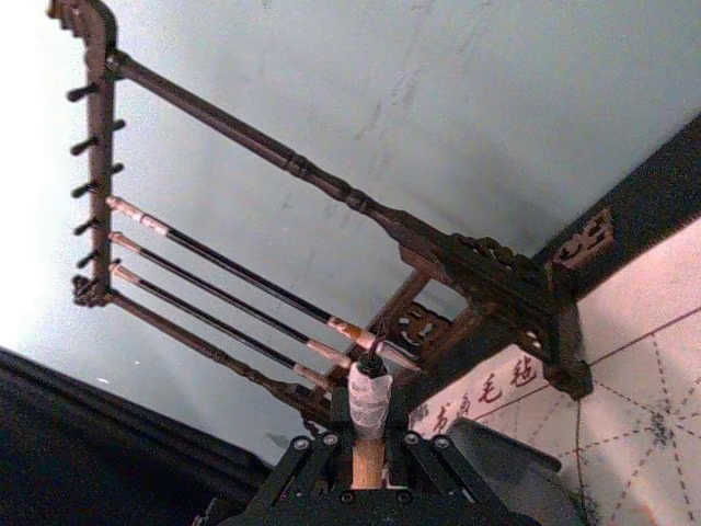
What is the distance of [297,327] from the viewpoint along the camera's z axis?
568mm

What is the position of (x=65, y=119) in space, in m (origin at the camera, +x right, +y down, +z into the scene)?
(-0.299, -0.152, 0.452)

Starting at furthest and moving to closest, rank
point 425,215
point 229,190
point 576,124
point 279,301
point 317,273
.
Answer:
point 279,301 → point 317,273 → point 229,190 → point 425,215 → point 576,124

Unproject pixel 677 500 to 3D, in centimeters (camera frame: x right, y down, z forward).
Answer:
(12.6, 9.1, 16.4)

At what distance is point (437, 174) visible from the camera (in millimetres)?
359

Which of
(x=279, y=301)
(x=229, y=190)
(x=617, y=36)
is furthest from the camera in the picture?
(x=279, y=301)

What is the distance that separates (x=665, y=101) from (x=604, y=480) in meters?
0.233

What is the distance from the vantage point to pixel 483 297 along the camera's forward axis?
25.3 cm

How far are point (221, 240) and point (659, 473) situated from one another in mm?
440

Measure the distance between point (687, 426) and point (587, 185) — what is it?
0.657 ft

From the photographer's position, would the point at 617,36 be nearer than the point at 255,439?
Yes

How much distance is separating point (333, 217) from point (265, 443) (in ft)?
2.213

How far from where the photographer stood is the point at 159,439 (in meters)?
0.955

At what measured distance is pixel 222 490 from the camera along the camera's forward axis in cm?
93.7

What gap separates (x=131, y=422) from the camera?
958mm

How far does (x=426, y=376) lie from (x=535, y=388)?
185 millimetres

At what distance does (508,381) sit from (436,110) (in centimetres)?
20.7

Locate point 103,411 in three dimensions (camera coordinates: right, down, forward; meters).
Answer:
(-0.547, 0.332, 0.957)

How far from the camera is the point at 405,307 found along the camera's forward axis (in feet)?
0.997

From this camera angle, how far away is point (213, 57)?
0.347m

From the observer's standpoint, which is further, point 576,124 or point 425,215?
point 425,215

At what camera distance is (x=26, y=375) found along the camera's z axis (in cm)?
95.7
